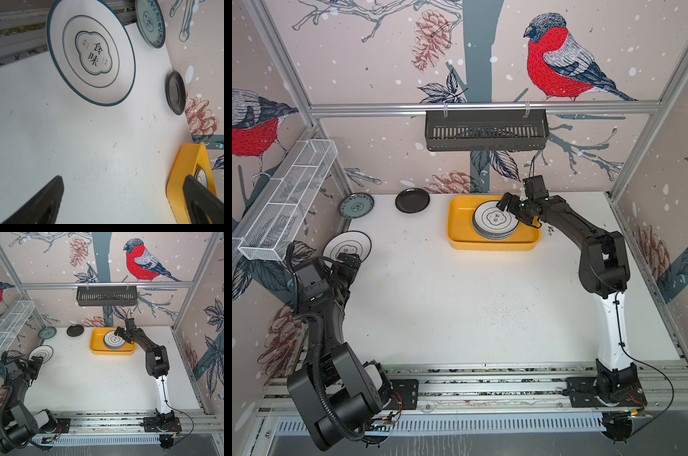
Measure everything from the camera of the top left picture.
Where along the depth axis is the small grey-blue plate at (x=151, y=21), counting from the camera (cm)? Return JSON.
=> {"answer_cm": 37.8}
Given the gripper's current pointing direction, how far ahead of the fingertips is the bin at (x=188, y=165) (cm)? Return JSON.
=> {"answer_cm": 21.5}
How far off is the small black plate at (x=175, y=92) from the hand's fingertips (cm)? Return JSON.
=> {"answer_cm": 44.6}
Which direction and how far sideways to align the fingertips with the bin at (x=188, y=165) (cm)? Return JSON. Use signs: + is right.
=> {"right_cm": 20.9}
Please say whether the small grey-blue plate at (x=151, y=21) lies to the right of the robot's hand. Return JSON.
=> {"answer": true}
